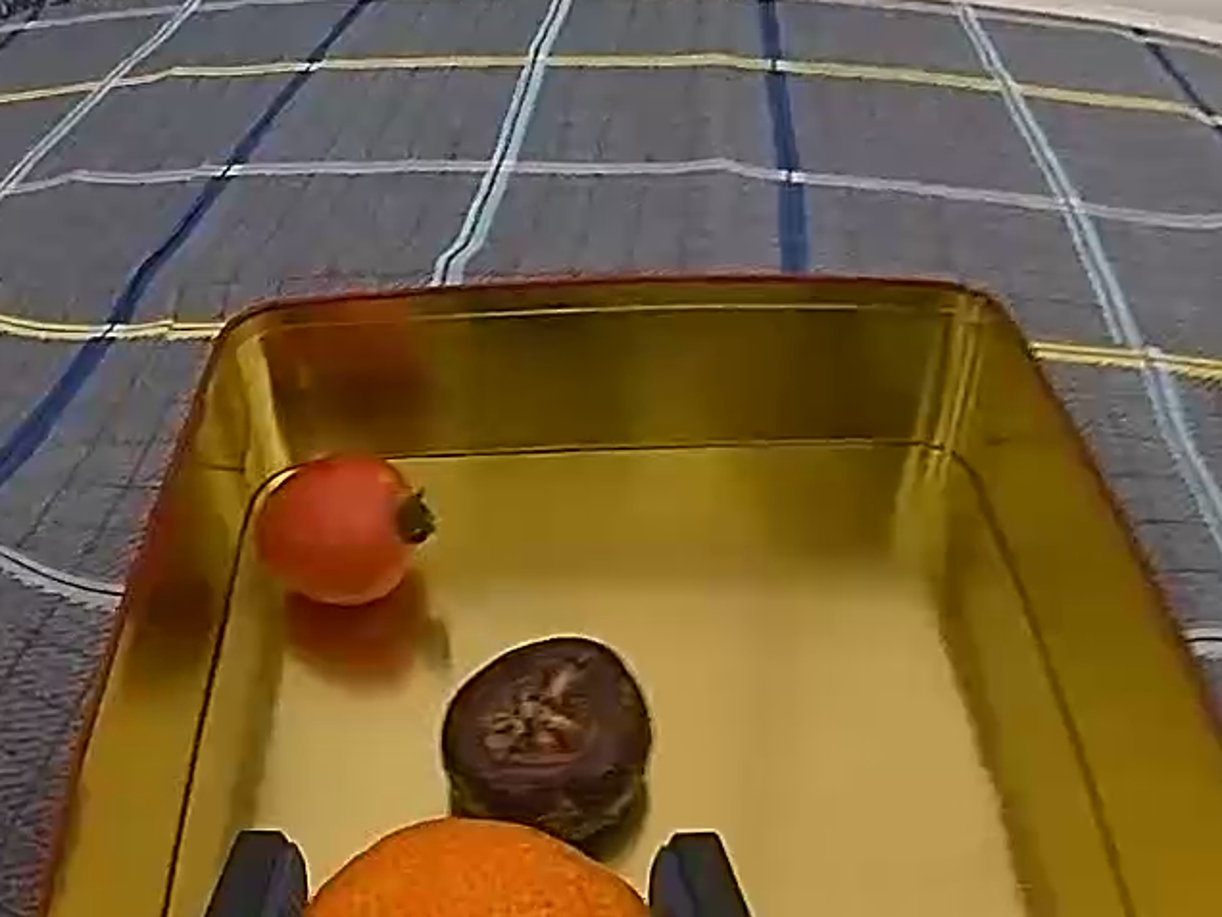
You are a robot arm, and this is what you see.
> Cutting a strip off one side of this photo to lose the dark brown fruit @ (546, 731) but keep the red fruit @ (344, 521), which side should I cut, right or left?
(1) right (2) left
1
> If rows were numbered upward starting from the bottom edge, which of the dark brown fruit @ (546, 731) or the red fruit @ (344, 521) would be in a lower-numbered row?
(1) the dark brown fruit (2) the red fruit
1
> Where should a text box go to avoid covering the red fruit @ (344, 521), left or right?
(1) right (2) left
1
